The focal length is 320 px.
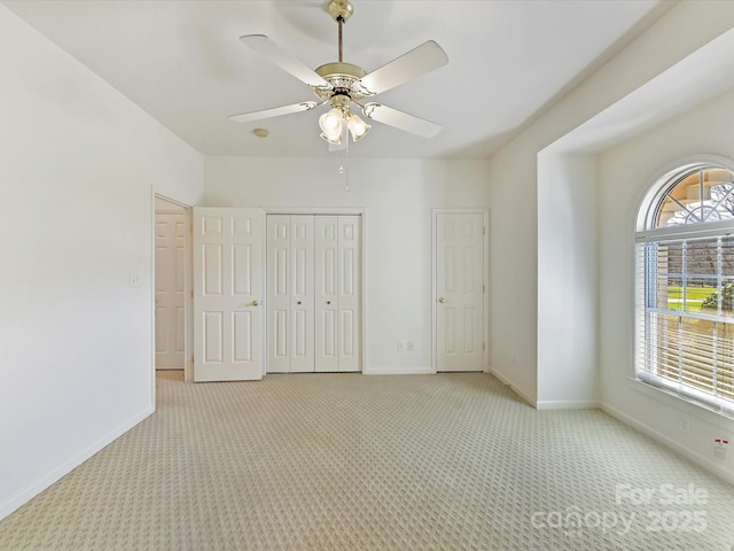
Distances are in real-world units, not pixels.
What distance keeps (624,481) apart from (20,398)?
3.53 meters

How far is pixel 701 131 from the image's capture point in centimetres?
204

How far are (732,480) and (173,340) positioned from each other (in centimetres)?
518

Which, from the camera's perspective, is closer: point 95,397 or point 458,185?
point 95,397

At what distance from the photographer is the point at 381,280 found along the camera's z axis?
155 inches

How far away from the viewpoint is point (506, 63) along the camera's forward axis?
2.05m

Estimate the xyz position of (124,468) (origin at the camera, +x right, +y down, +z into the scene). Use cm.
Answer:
(-158, 126, 206)

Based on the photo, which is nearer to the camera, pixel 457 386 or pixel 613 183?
pixel 613 183

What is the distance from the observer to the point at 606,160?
280 cm

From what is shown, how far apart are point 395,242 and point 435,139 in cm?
125

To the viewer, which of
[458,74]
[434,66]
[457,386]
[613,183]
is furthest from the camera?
[457,386]

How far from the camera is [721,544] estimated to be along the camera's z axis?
58.4 inches

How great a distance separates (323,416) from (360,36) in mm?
2805

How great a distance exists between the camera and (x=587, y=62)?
6.65ft

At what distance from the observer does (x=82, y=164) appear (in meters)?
2.14

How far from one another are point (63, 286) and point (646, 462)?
155 inches

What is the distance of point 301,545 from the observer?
58.7 inches

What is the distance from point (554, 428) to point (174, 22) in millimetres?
3742

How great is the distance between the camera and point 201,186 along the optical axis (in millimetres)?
3760

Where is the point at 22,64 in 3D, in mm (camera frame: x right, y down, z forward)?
(-1917, -1171, 1759)

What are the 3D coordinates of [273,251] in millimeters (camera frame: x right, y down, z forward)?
(-1152, -290, 3896)

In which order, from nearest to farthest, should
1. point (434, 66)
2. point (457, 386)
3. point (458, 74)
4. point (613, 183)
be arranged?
point (434, 66) < point (458, 74) < point (613, 183) < point (457, 386)

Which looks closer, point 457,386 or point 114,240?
point 114,240
